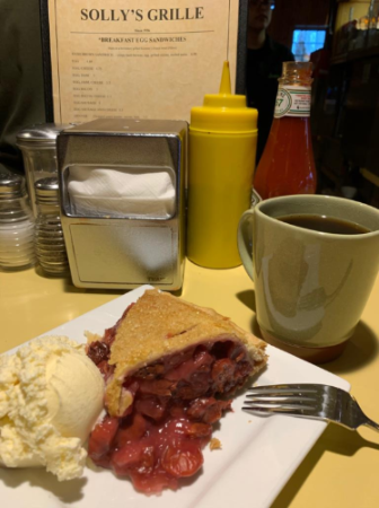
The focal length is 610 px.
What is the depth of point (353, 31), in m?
0.727
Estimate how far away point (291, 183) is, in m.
0.591
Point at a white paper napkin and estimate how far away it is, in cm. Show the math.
Position in the image: (122, 191)
Endpoints: (68, 190), (174, 192)
Span in pixels = sqrt((174 - 68)^2 + (192 - 190)^2) = 106 px
True span ≈ 9.2 cm
Distance from the camera = focal length * true span / span in pixels = 610 * 9.2 / 106 = 52.9 cm
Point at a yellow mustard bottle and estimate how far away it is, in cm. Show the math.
Position in the image: (219, 174)
Endpoints: (210, 266), (228, 63)
Span in pixels = sqrt((228 - 210)^2 + (266 - 63)^2) = 204 px
True span ≈ 19.7 cm
Distance from the camera = focal length * true span / span in pixels = 610 * 19.7 / 204 = 58.9 cm
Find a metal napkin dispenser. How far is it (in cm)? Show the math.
Position in the image: (124, 202)
Endpoints: (120, 119), (126, 288)
Span in pixels = sqrt((126 - 120)^2 + (288 - 119)^2) = 169 px
True span ≈ 14.8 cm
Distance from the camera = focal length * true span / span in pixels = 610 * 14.8 / 169 = 53.4 cm
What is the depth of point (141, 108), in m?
0.650
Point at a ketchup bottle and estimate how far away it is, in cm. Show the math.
Position in the image: (289, 138)
Endpoints: (282, 194), (298, 62)
Span in pixels = sqrt((298 - 282)^2 + (194 - 62)^2) = 133 px
True span ≈ 12.8 cm
Distance from the camera = focal length * true span / span in pixels = 610 * 12.8 / 133 = 58.7 cm
